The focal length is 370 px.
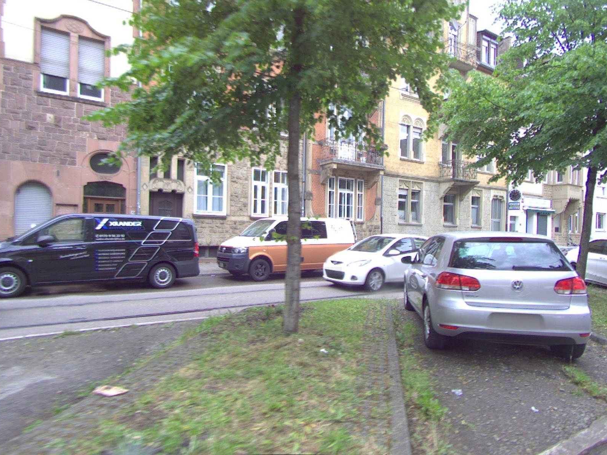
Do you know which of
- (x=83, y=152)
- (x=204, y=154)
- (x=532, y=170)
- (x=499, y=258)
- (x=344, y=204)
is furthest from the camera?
(x=344, y=204)

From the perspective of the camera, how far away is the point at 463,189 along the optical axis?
76.5ft

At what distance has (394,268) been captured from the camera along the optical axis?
33.2ft

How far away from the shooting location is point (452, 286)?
4356 mm

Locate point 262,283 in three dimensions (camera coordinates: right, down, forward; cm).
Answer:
(-109, 145, 991)

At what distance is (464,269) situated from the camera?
4319 millimetres

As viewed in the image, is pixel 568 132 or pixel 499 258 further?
pixel 568 132

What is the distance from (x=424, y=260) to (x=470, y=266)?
34.2 inches

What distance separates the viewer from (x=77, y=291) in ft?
26.3

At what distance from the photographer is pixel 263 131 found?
4.95 m

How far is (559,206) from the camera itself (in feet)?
100

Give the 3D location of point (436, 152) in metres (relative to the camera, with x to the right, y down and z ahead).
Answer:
(7.83, -4.28, 22.43)

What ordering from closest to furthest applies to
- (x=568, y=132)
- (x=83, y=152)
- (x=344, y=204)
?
(x=568, y=132)
(x=83, y=152)
(x=344, y=204)

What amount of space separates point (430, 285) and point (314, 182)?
519 inches

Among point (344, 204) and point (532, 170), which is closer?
point (532, 170)

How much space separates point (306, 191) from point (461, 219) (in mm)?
11903

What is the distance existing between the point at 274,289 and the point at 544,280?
5936mm

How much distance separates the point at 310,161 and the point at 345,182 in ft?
15.8

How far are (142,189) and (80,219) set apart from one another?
515cm

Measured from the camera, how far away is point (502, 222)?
2634 cm

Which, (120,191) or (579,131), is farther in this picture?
(120,191)

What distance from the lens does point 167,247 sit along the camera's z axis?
9.46m

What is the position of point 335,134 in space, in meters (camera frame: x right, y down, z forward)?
(0.39, -1.11, 4.68)
